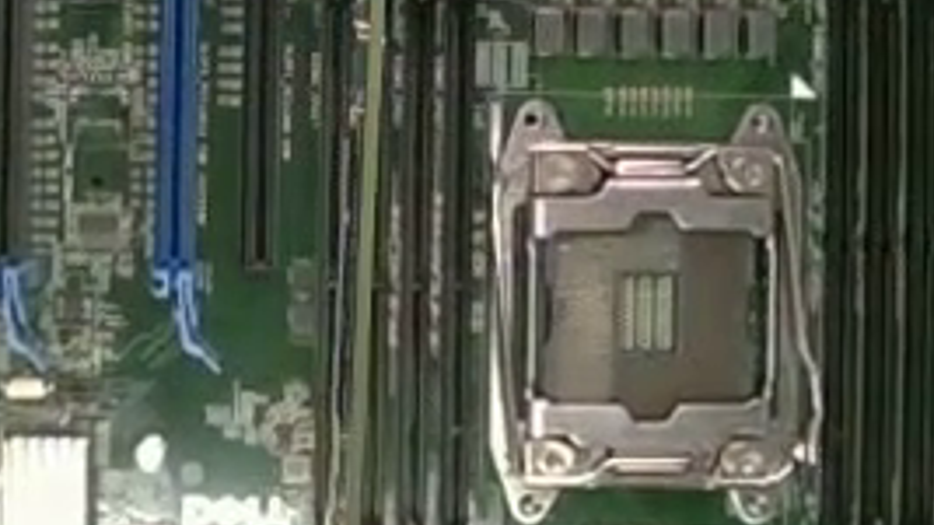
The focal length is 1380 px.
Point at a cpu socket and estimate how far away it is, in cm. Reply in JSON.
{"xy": [648, 316], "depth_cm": 33.6}
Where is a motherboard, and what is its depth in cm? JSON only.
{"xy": [285, 131], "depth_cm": 33.8}
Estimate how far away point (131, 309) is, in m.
0.34
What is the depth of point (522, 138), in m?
0.34
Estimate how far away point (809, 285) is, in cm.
33.8
